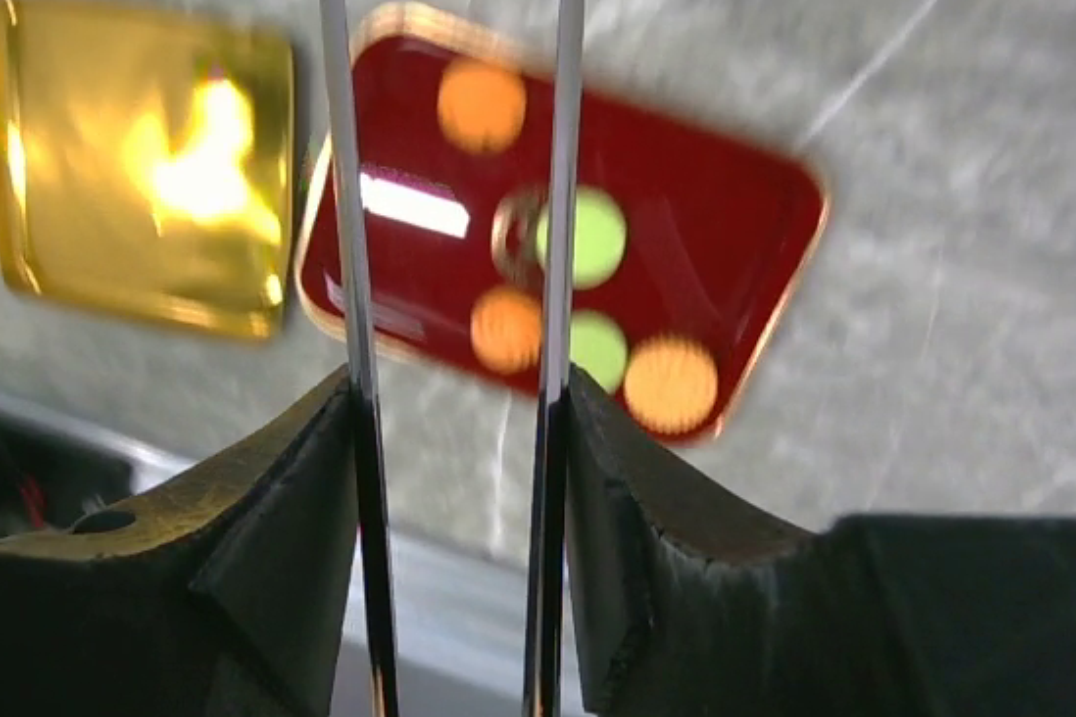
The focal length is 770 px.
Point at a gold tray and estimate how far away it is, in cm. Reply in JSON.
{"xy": [142, 134], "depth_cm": 42.0}
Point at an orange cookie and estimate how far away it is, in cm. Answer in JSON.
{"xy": [481, 95], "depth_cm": 37.8}
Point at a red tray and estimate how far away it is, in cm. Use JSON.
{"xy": [724, 214], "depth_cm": 38.2}
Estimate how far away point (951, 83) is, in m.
0.350
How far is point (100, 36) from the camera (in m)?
0.406
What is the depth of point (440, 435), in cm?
45.2
